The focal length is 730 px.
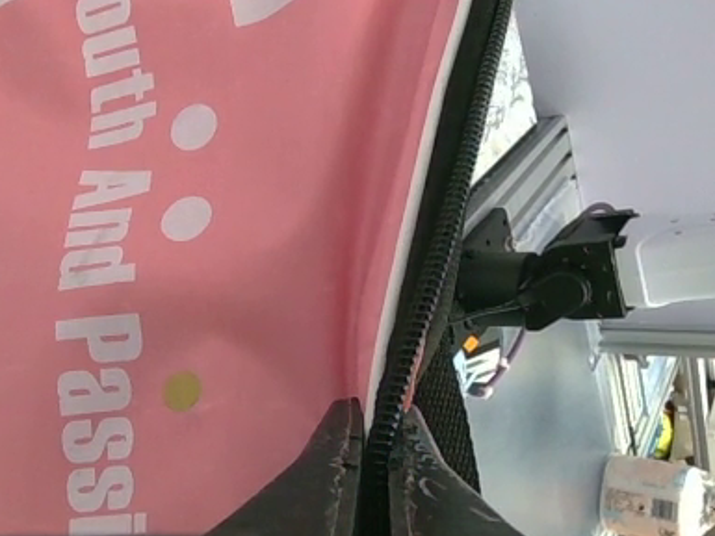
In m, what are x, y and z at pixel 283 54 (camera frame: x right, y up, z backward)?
(-0.018, 0.053, -0.186)

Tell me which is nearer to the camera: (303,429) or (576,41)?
(303,429)

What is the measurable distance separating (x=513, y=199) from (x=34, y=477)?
1.983 feet

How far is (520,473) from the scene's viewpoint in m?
0.73

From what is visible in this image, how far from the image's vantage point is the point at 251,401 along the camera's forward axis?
0.540ft

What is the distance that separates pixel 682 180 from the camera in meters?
0.81

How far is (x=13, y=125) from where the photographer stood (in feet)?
0.69

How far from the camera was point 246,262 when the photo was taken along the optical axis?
0.570 feet

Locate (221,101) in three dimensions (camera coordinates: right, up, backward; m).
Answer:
(-0.035, 0.043, -0.191)

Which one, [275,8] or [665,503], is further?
[665,503]

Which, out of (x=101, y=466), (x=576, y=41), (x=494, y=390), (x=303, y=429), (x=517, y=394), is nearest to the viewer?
(x=303, y=429)

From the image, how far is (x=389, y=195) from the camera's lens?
0.514 ft

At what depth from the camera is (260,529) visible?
3.12 inches

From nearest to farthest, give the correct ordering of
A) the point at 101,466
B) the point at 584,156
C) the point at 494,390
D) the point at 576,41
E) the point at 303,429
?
the point at 303,429 < the point at 101,466 < the point at 494,390 < the point at 576,41 < the point at 584,156

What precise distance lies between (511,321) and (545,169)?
25.6 centimetres

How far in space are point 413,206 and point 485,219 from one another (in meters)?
0.53

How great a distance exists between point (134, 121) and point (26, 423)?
0.09 metres

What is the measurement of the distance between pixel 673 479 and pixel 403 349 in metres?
0.88

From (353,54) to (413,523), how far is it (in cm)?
12.4

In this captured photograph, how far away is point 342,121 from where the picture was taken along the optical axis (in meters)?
0.17

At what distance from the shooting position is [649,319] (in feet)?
2.96

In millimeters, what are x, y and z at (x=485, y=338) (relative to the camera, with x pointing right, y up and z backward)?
(119, -66, -668)

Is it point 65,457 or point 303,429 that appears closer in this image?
point 303,429
